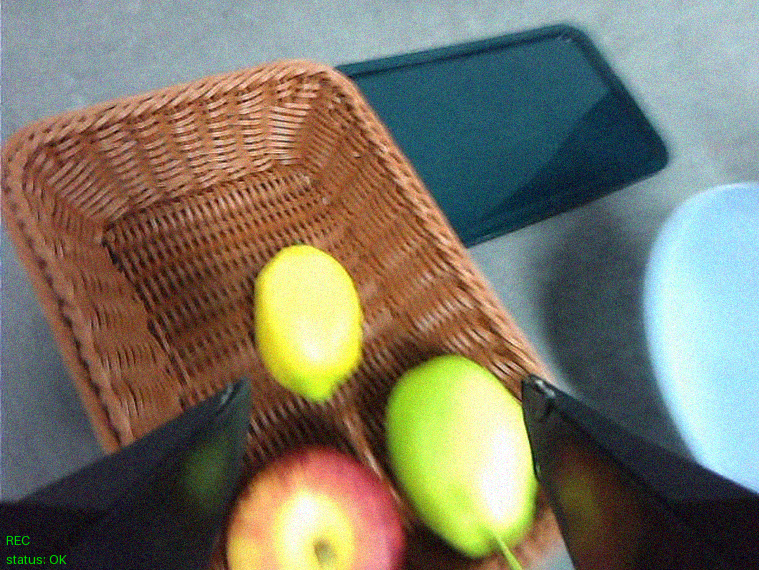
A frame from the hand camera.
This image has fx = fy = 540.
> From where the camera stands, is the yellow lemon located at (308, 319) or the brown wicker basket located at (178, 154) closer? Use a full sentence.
When the yellow lemon located at (308, 319) and the brown wicker basket located at (178, 154) are compared by distance to the camera, the closer is the yellow lemon.
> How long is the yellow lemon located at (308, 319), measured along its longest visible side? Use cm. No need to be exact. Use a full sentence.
The overall length of the yellow lemon located at (308, 319) works out to 8 centimeters.
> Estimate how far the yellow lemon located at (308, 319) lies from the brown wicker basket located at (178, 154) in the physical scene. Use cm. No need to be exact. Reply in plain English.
Straight-line distance, the brown wicker basket located at (178, 154) to the yellow lemon located at (308, 319): 13 centimeters.
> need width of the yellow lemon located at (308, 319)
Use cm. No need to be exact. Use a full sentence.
Width-wise, the yellow lemon located at (308, 319) comes in at 6 centimeters.
